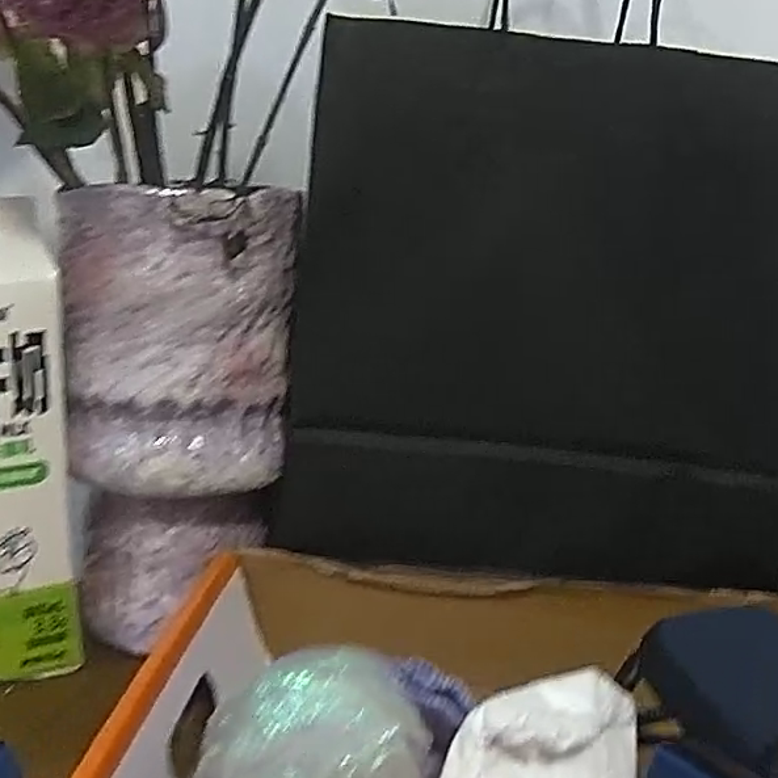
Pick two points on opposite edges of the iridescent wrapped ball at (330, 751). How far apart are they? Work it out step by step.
True span: about 6.8 cm
Edges: (203, 757), (432, 747)
Span in pixels = sqrt((432 - 203)^2 + (757 - 747)^2) = 229 px
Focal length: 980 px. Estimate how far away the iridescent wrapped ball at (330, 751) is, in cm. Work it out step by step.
Distance = focal length * true span / span in pixels = 980 * 6.8 / 229 = 29.1 cm
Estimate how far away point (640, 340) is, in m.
0.43
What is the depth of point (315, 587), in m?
0.46
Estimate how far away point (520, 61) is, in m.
0.41
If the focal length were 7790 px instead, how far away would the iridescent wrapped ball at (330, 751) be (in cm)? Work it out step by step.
Distance = focal length * true span / span in pixels = 7790 * 6.8 / 229 = 231.3 cm
